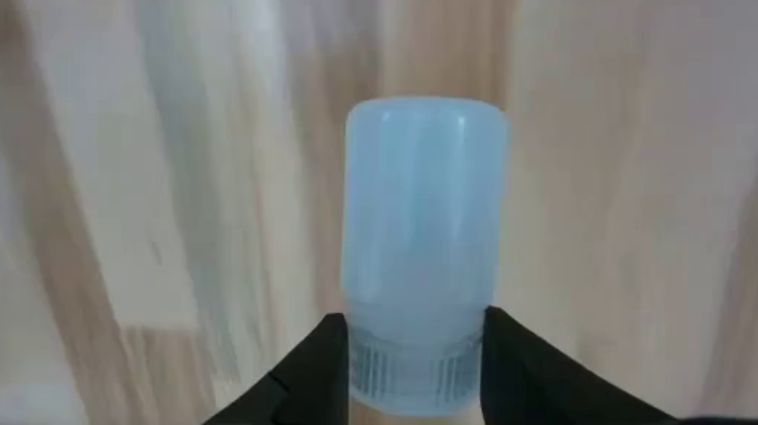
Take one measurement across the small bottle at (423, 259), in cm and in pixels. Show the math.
Physical size ≈ 6.5 cm
Opposite edges: (419, 415), (428, 98)
Size in the image = √((428 - 419)² + (415 - 98)²) = 317 px
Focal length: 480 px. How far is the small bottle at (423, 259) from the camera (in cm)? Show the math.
Distance = focal length · physical size / size in the image = 480 · 6.5 / 317 = 9.8 cm
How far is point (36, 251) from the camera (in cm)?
22.6
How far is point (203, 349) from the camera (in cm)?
24.2
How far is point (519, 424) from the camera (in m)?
0.077
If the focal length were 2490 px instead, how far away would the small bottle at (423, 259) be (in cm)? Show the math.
Distance = focal length · physical size / size in the image = 2490 · 6.5 / 317 = 51.1 cm
